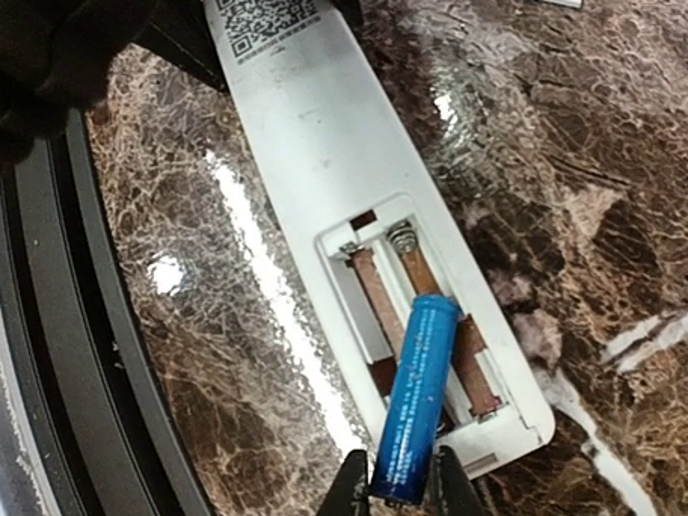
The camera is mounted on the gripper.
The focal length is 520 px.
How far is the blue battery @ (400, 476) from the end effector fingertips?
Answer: 1.5 centimeters
